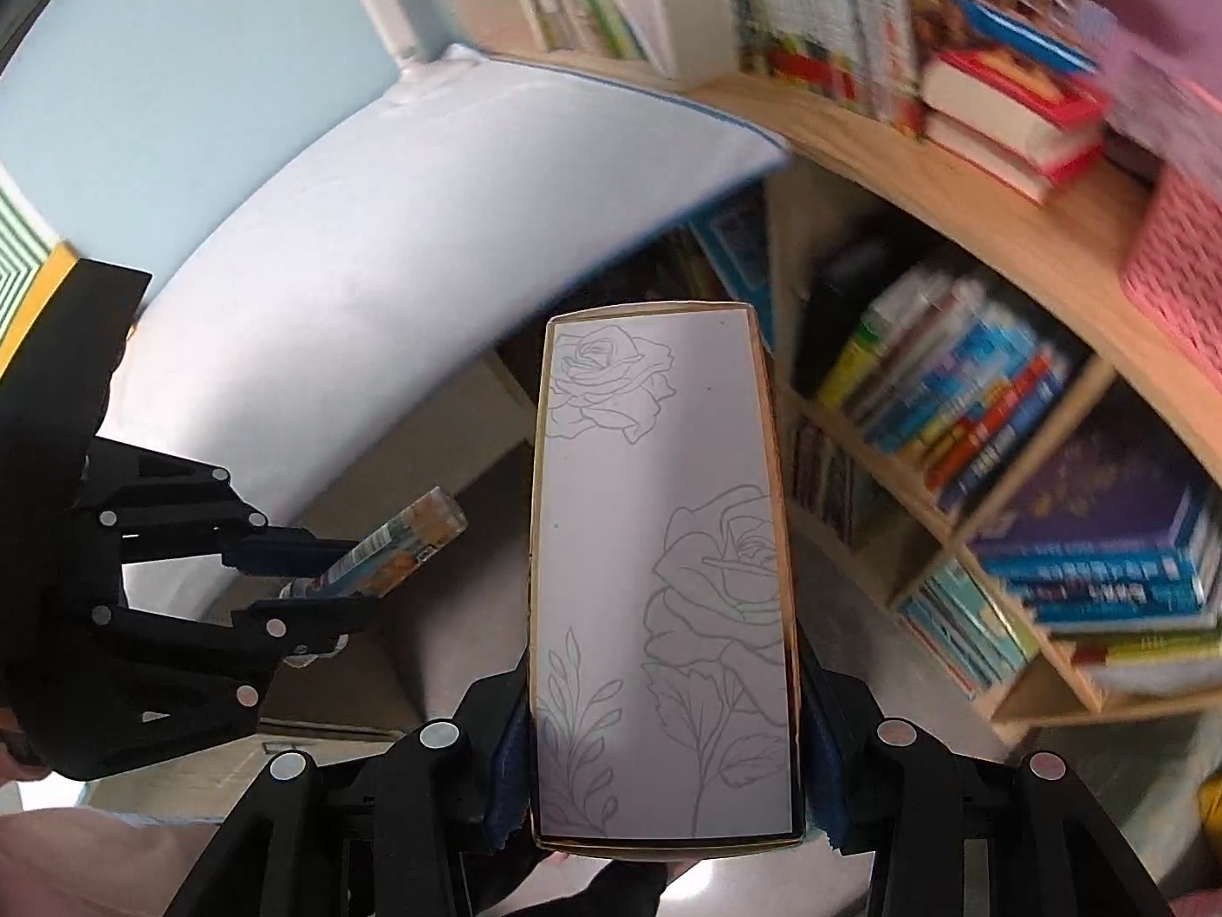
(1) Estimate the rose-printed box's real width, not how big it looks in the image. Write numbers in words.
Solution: five centimetres
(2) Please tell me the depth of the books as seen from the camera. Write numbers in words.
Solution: thirty-eight centimetres
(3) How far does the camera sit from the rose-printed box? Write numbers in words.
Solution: nine centimetres
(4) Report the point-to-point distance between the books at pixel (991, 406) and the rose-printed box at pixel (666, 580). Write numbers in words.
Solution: forty-one centimetres
